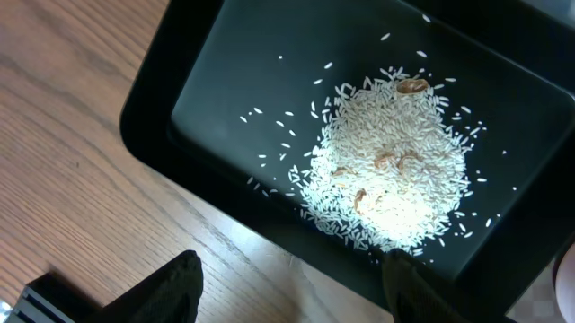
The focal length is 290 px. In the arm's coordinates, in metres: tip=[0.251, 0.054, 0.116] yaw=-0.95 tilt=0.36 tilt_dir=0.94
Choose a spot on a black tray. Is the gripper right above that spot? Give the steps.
Black tray: pixel (186, 135)
Spot straight below the gripper: (308, 187)
Offset right in the image ≈ -0.096 m
Offset up in the image ≈ 0.039 m
Image right, in the arm's axes = (cos(yaw), sin(yaw)) = (cos(-0.95), sin(-0.95)) = (0.582, -0.813)
Image up, in the arm's axes = (-sin(yaw), cos(yaw)) = (0.813, 0.582)
Move = offset right * image right + offset up * image up = -0.096 * (0.582, -0.813) + 0.039 * (0.813, 0.582) = (-0.024, 0.101) m
New position = tip + move = (0.251, 0.054) + (-0.024, 0.101) = (0.227, 0.155) m
Distance to move = sqrt((-0.024)^2 + 0.101^2) = 0.104 m
Lined up (within 0.02 m)? 0.104 >= 0.02, so no
